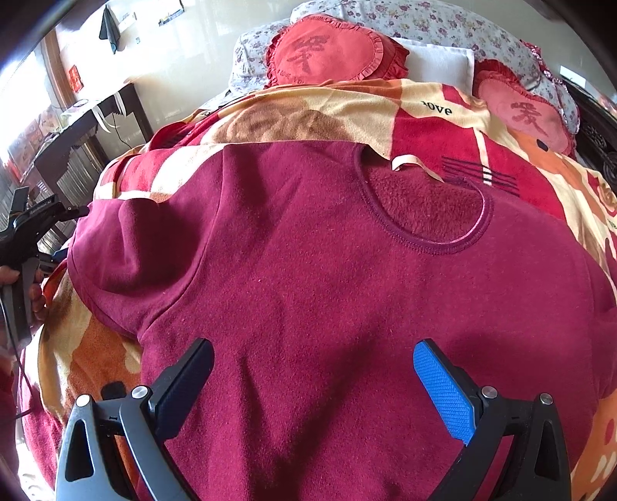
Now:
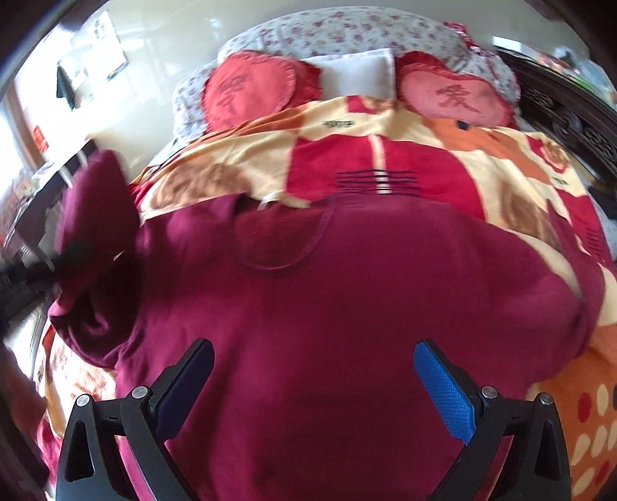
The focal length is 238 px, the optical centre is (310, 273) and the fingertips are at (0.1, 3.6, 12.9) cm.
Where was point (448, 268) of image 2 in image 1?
[574, 281]
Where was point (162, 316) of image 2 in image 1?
[237, 273]
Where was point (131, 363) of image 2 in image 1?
[165, 331]
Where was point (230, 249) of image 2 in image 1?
[365, 205]
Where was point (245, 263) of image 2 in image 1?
[392, 227]
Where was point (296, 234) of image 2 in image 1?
[454, 208]
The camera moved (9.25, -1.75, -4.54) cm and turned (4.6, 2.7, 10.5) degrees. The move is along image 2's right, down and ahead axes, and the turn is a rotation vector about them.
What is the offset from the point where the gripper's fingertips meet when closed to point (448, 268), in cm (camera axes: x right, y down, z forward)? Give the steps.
In image 1: (574, 281)
Lens distortion: too large to triangulate
Depth by eye ≈ 14.4 cm
Right of the camera ≈ 9.5 cm
Down from the camera ≈ -0.3 cm
Offset = (right, down, depth) - fingertips = (9.5, -0.3, 14.4) - (0.1, 3.6, 12.9) = (9.4, -3.9, 1.5) cm
Between the fingers? no
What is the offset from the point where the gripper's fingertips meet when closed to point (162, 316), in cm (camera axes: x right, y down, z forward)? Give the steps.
In image 1: (237, 273)
Lens distortion: too large to triangulate
Depth by eye ≈ 19.6 cm
Right of the camera ≈ -14.4 cm
Down from the camera ≈ 4.2 cm
Offset = (right, down, depth) - fingertips = (-14.4, 4.2, 19.6) - (0.1, 3.6, 12.9) = (-14.5, 0.6, 6.7) cm
Between the fingers? no
